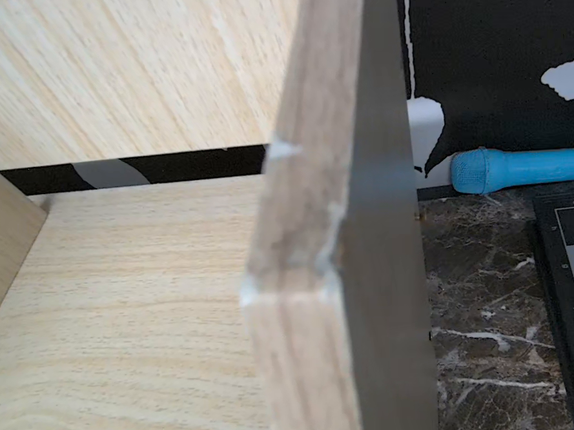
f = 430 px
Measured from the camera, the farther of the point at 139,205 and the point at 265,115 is the point at 139,205.
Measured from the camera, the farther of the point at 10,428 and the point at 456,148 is the point at 456,148.
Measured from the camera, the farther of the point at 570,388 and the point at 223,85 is the point at 570,388.
